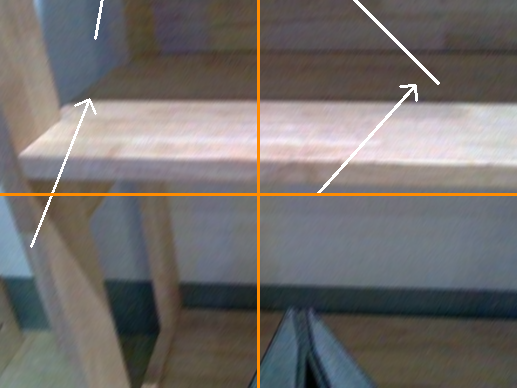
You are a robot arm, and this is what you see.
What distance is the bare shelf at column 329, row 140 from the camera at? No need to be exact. 30 cm
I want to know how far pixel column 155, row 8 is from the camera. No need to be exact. 52 cm
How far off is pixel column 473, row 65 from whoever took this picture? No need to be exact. 47 cm
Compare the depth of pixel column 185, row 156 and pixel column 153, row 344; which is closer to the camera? pixel column 185, row 156
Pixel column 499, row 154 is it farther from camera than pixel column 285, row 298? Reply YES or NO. NO
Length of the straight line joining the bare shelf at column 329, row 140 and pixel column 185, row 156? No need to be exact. 9 cm
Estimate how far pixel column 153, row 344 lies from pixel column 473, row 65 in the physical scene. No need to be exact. 58 cm
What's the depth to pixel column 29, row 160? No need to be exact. 29 cm
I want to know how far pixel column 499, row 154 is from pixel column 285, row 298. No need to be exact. 50 cm
